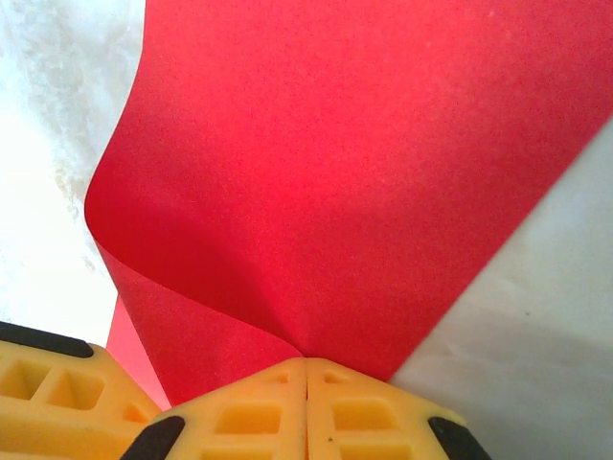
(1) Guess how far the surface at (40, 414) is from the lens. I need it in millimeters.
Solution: 72 mm from the camera.
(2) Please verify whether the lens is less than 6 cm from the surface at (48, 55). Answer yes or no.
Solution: No
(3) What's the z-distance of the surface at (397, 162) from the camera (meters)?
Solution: It's 0.063 m away.
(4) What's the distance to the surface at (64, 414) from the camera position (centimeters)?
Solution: Estimated at 7.4 cm.
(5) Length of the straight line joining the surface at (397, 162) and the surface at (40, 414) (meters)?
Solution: It's about 0.082 m.
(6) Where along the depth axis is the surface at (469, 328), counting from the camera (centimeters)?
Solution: I'd say 6.3 cm.
